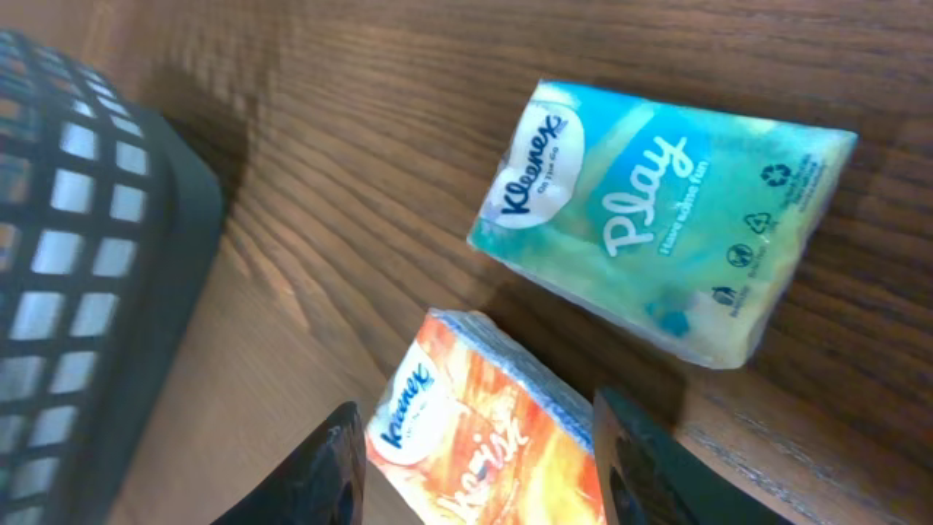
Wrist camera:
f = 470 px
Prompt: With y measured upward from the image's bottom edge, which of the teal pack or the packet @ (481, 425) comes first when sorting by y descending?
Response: the teal pack

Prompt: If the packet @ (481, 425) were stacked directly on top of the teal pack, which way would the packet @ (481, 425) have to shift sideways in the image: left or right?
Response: right

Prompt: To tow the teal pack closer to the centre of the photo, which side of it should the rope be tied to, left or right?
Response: left

